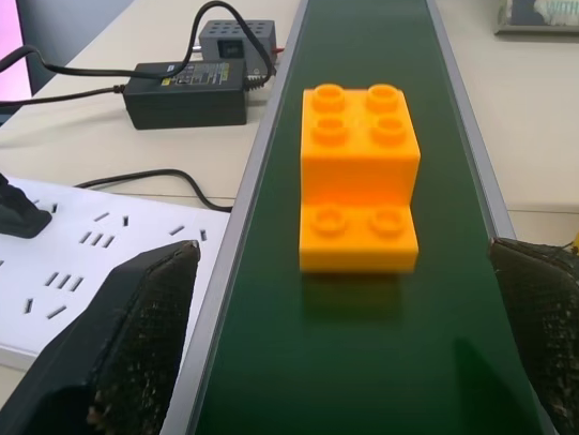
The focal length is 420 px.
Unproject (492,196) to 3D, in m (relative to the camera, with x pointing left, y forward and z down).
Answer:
(-0.073, 0.150, -0.008)

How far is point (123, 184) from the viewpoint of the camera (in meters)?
0.283

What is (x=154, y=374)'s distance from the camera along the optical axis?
0.240 feet

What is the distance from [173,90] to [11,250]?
0.510 ft

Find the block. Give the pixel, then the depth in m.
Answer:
(355, 176), 0.117 m

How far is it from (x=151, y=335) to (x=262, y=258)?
0.063 meters

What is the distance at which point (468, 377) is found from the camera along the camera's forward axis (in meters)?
0.101

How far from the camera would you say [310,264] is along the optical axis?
0.120 metres

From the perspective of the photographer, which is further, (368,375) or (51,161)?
(51,161)

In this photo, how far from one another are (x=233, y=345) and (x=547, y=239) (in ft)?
0.629

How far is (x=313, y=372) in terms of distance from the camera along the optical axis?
0.105 m

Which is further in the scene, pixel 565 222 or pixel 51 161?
pixel 51 161

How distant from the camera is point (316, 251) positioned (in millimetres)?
116

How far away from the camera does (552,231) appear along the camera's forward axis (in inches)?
8.94

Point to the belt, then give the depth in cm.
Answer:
(376, 363), 10.5 cm

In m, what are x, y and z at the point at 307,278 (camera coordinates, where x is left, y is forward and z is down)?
(-0.005, 0.127, 0.018)

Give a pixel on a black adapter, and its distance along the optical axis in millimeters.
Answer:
(187, 90), 310 millimeters

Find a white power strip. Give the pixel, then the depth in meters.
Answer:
(64, 268), 0.201 meters

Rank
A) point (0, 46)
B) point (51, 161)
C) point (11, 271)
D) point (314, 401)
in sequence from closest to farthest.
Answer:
1. point (314, 401)
2. point (11, 271)
3. point (51, 161)
4. point (0, 46)

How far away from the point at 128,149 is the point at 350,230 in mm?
240

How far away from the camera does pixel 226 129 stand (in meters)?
0.325
